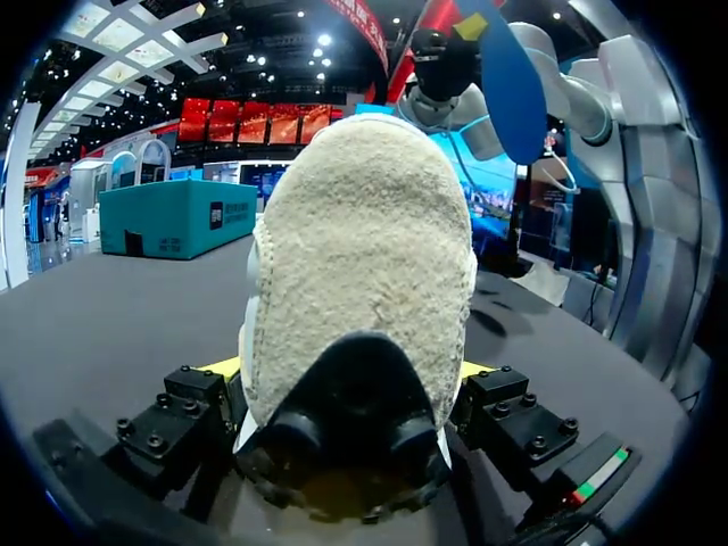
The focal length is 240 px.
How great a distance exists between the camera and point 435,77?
240mm

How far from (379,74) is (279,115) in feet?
8.119

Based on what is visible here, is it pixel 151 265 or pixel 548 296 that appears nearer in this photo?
pixel 151 265

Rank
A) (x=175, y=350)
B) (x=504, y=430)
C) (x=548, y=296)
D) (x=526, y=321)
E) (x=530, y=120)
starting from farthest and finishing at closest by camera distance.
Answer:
(x=548, y=296), (x=526, y=321), (x=530, y=120), (x=175, y=350), (x=504, y=430)

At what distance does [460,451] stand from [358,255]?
0.103m

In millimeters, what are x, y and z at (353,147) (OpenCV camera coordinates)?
(-1, -33, 57)

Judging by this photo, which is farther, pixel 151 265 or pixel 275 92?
pixel 275 92

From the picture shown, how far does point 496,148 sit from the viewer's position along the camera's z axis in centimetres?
40.1

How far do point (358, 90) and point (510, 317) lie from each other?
6.196 m

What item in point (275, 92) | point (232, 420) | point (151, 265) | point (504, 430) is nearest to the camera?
point (504, 430)

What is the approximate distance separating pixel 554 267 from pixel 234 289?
2470 millimetres

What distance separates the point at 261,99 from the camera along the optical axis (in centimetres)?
431.7

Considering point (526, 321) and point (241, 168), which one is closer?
point (526, 321)

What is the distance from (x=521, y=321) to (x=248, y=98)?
6443 mm

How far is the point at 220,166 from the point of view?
458.3 cm

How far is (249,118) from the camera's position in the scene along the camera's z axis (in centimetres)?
444.1

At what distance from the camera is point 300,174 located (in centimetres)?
5.8

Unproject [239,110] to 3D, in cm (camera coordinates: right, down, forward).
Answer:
(-280.1, -385.8, 429.5)

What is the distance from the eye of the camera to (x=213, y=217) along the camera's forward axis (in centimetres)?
40.9

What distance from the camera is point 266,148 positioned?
15.660 ft

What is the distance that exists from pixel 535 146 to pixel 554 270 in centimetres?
207.9

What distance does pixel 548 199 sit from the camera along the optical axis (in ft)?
11.195

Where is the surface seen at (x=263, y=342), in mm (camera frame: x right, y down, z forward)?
(-23, 17, 54)
